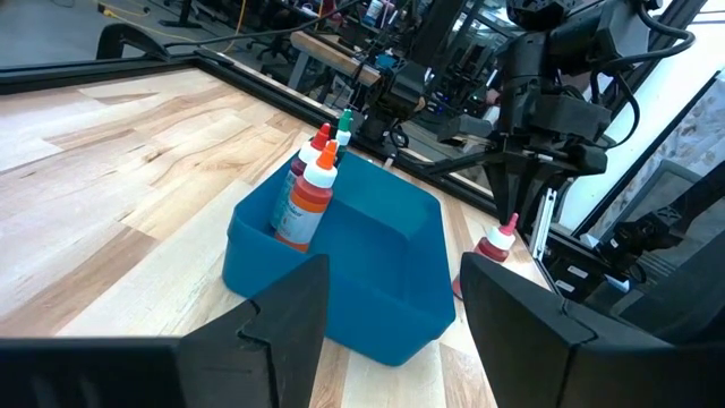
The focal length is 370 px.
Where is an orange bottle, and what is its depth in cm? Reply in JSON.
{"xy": [310, 196], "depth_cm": 32.2}
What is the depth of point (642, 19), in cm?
33.2
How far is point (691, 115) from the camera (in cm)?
258.3
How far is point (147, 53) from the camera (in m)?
0.590
